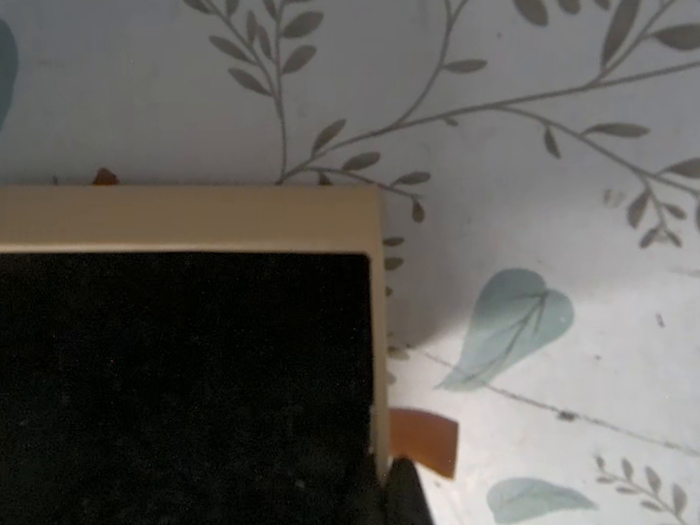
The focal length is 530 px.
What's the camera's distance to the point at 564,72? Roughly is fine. 9 cm
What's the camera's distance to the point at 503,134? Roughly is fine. 10 cm
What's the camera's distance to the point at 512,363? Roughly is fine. 11 cm
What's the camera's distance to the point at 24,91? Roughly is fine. 11 cm
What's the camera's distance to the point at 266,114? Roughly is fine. 10 cm
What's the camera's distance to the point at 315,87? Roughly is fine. 10 cm
